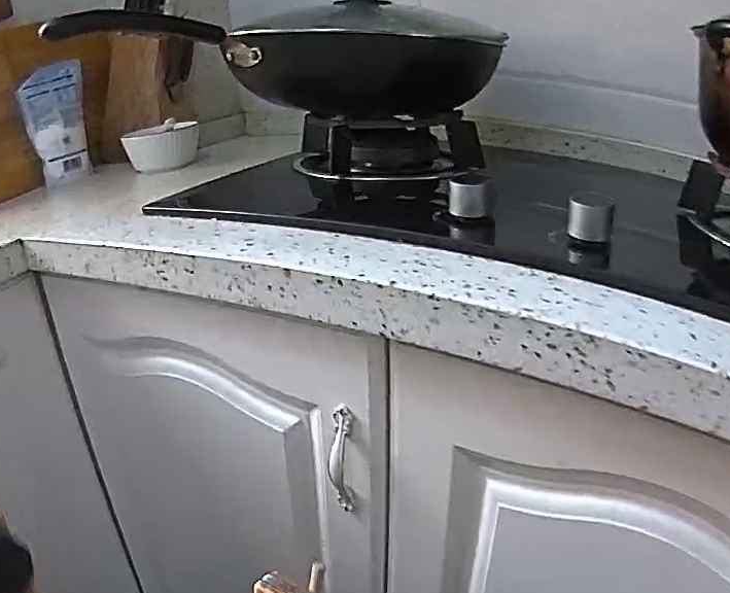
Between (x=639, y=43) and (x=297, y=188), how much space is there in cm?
53.1

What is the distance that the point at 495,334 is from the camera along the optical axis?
386 millimetres

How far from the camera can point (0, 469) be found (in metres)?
0.65

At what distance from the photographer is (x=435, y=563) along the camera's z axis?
0.52m

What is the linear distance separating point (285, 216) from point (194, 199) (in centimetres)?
14.2

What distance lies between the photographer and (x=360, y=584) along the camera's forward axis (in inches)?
22.77

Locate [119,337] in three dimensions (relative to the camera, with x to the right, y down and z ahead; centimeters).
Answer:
(-25.4, 3.5, 63.1)

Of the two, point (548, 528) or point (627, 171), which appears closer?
point (548, 528)

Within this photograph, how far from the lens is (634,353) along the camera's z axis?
34.1 centimetres

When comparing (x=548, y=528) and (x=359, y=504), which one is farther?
(x=359, y=504)

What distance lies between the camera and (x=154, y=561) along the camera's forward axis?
2.684 feet

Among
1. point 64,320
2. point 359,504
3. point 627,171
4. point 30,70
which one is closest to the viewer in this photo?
point 359,504

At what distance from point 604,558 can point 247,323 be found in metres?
0.34

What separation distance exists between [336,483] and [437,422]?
11.5 centimetres

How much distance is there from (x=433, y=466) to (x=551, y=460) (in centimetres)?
9.9

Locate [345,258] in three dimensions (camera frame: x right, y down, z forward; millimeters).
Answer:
(-14, -27, 463)

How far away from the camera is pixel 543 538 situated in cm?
44.8

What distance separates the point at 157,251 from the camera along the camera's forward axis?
520 mm

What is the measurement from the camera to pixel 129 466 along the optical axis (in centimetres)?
73.3

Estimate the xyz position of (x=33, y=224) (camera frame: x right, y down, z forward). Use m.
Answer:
(-0.377, -0.104, 0.673)

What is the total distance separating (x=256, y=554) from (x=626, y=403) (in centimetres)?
47.3

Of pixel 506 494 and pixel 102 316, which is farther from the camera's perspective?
pixel 102 316

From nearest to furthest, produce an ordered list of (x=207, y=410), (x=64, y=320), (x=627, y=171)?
(x=207, y=410) → (x=64, y=320) → (x=627, y=171)
